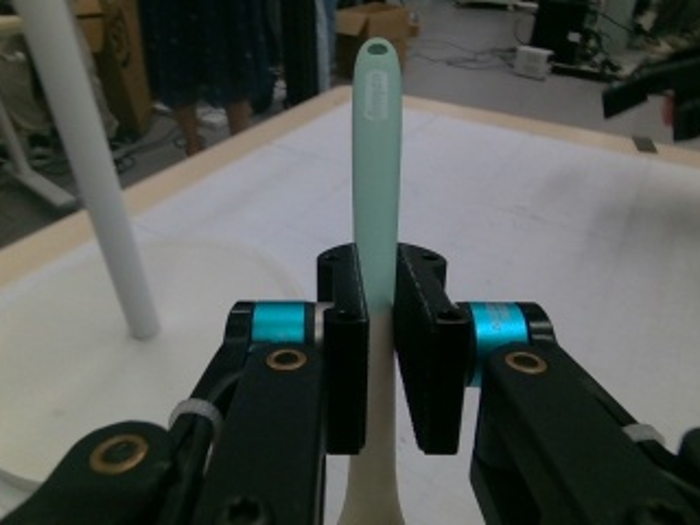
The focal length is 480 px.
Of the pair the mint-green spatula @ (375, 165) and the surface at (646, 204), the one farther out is the surface at (646, 204).
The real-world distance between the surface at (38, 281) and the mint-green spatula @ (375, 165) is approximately thirty-five centimetres.
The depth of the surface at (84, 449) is five centimetres.
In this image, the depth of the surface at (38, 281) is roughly thirty-five centimetres.
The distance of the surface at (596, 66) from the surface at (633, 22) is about forty-four centimetres.
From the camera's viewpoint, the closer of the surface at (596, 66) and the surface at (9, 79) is the surface at (9, 79).
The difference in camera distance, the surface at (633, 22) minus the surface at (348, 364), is three hundred centimetres.
